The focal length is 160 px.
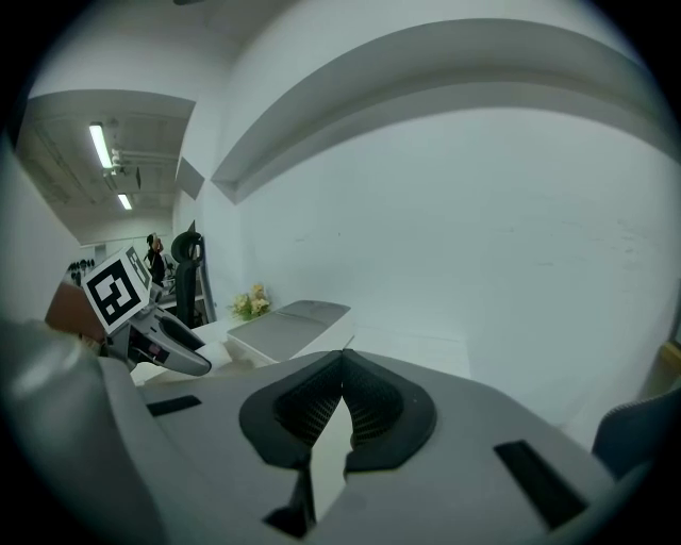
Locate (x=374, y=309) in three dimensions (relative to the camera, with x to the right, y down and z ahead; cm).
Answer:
(9.3, 10.5, 44.7)

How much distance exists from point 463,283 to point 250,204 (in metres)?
0.952

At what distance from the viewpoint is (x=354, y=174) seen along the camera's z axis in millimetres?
418

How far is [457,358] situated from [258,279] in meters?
0.864

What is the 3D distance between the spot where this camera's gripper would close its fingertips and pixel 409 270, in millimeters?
329

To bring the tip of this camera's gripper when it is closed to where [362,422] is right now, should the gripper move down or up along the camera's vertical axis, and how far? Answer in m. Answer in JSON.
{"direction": "down", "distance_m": 0.032}

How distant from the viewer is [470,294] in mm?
305

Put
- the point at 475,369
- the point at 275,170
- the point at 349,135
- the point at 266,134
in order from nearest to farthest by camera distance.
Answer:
1. the point at 475,369
2. the point at 349,135
3. the point at 266,134
4. the point at 275,170

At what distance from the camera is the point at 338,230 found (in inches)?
18.68

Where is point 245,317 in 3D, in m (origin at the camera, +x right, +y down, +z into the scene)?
(-0.375, 0.176, 0.560)

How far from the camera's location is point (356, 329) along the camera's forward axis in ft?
1.504

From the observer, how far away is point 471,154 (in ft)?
0.828

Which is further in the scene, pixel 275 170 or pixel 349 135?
pixel 275 170

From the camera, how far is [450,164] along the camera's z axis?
0.284 metres

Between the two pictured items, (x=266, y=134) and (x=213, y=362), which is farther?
(x=266, y=134)

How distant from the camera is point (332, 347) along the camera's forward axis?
327mm

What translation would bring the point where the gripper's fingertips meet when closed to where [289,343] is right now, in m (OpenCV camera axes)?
(-0.086, 0.074, 0.161)

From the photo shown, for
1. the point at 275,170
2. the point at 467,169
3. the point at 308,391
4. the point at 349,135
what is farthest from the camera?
the point at 275,170

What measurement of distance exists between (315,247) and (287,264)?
0.166 m

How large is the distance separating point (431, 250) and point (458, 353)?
24.4cm

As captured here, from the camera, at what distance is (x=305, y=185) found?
1.711 feet

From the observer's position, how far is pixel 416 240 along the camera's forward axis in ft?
1.180

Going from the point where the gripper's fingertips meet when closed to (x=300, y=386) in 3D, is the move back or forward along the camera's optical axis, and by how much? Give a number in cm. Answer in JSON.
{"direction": "back", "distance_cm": 4.4}

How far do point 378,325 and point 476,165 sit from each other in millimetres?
476

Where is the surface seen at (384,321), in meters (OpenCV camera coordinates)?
(0.121, 0.140, 0.435)

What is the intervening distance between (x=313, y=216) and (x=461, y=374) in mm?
577

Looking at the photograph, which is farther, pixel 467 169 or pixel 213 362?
pixel 467 169
